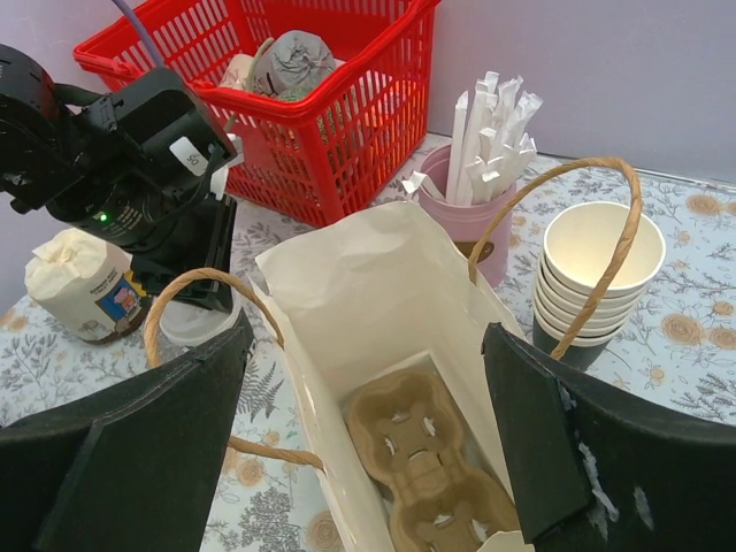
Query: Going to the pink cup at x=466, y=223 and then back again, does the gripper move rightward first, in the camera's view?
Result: Yes
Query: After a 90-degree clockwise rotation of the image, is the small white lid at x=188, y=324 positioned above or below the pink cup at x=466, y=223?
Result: Above
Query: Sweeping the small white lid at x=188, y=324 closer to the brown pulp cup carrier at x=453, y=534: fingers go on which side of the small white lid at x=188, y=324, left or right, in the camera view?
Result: Left
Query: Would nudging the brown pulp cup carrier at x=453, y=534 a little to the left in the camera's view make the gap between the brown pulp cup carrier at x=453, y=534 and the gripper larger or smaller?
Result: Smaller
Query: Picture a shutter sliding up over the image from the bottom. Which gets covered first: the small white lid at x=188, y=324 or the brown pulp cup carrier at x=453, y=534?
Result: The brown pulp cup carrier
